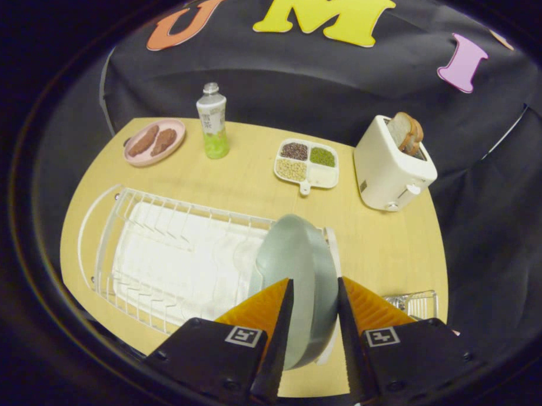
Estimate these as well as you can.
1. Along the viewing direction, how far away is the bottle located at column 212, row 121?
37 cm
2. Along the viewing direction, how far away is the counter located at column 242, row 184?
44 cm
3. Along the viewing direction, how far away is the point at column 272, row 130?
58 cm
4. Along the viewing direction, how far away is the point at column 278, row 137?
56 cm
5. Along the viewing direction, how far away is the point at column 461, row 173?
53 cm
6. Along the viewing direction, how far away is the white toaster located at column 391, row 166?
31 cm
